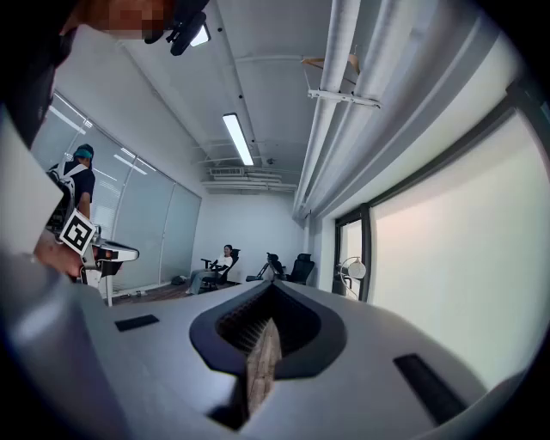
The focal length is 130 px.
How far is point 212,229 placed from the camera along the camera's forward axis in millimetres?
3524

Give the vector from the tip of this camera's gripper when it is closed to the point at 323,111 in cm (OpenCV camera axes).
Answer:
(30.7, -70.0, 51.5)

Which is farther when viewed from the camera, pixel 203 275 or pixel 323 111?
pixel 203 275

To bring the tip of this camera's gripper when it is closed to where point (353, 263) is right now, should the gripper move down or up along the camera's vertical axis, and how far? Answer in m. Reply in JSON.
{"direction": "down", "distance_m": 0.297}

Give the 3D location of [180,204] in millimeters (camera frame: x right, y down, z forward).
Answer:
(-2298, -363, 2815)

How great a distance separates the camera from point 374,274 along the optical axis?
1190 millimetres

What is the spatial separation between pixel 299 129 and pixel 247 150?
1.031m

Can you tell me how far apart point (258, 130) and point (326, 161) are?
5.663 feet

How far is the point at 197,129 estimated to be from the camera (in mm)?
2291

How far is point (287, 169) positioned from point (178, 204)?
290.7 centimetres

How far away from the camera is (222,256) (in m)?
2.731

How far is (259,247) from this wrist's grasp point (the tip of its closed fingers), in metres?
3.387

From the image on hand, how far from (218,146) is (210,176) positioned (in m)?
1.247

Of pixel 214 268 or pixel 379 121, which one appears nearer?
pixel 379 121

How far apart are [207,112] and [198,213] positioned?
2.664m

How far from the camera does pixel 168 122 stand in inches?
77.81

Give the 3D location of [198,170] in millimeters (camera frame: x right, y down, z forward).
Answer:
(-2141, -1366, 3260)

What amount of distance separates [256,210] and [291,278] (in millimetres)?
1989

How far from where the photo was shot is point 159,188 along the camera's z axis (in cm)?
216.8

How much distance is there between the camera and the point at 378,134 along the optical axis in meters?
0.708

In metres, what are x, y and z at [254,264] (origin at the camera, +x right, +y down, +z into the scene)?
(-0.499, 1.205, 3.310)

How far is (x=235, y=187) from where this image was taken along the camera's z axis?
350.2 centimetres

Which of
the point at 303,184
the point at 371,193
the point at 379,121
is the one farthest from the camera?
the point at 303,184

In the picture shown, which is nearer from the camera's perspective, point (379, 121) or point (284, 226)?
point (379, 121)

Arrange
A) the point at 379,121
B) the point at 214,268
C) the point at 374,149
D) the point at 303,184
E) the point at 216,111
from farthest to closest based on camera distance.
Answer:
the point at 214,268 > the point at 216,111 > the point at 303,184 > the point at 374,149 > the point at 379,121

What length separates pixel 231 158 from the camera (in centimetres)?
276.4

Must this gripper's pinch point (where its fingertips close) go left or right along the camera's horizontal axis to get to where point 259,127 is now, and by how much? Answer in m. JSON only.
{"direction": "left", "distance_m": 0.247}
